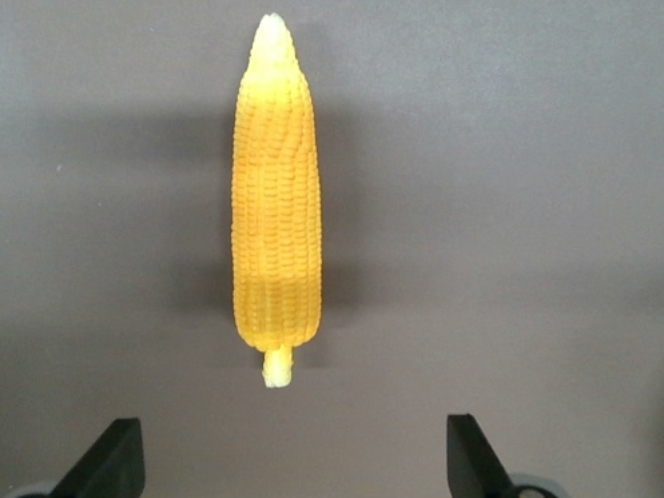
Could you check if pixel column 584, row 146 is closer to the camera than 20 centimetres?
No.

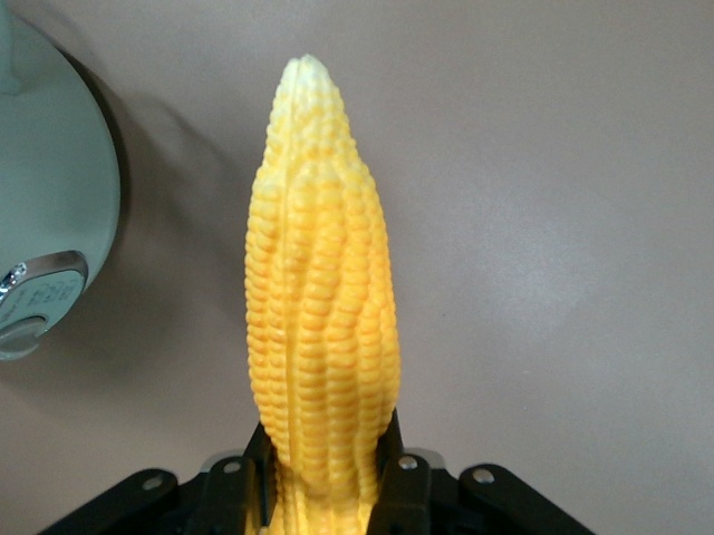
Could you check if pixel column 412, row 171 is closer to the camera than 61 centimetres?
Yes.

